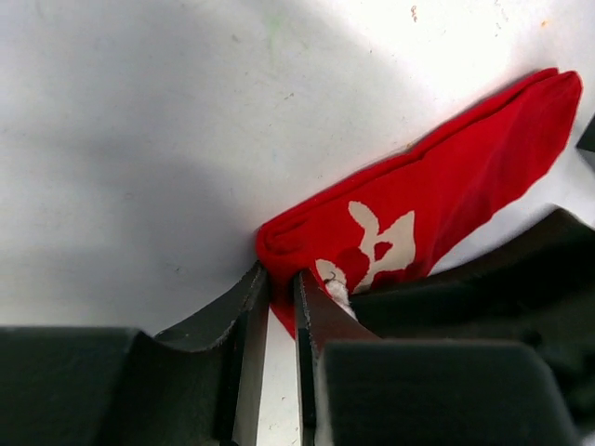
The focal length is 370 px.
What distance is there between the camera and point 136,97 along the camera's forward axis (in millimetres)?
98

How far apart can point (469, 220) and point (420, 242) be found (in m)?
0.05

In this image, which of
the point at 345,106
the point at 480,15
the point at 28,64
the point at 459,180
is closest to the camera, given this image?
the point at 28,64

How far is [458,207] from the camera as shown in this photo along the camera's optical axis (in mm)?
206

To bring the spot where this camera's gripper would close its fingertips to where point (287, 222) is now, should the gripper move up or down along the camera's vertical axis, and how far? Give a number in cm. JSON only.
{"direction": "up", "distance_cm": 1.9}

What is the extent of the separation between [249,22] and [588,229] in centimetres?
16.1

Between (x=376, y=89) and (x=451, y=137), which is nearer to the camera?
(x=376, y=89)

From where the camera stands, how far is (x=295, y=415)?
0.23 m

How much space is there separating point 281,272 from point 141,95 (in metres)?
0.09

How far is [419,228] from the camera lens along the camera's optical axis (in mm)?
187

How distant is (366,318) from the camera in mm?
185

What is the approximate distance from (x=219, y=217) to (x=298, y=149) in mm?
39

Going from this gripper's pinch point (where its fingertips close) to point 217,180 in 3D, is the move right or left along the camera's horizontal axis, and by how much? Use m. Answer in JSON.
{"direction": "left", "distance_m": 0.021}

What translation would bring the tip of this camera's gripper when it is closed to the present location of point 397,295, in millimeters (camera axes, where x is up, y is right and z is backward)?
(-17, 56, -31)

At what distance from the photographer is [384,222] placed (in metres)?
0.17

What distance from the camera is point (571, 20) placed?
0.693ft

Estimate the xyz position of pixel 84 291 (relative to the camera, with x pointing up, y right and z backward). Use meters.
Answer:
(-0.021, -0.067, -0.113)

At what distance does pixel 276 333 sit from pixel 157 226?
87 millimetres

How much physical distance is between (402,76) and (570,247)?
0.10 metres

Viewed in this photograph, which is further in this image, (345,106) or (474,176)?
(474,176)

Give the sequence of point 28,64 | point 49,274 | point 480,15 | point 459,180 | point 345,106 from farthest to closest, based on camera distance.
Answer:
point 459,180, point 480,15, point 345,106, point 49,274, point 28,64

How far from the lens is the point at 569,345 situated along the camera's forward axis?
13.4 cm

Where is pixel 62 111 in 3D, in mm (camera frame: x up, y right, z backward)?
(28, -58, -90)

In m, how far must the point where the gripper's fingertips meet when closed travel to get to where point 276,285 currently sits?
0.01

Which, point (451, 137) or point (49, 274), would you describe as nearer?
point (49, 274)

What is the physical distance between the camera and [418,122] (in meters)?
0.17

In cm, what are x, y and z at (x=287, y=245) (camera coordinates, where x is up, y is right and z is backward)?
(-0.8, -0.3, -15.2)
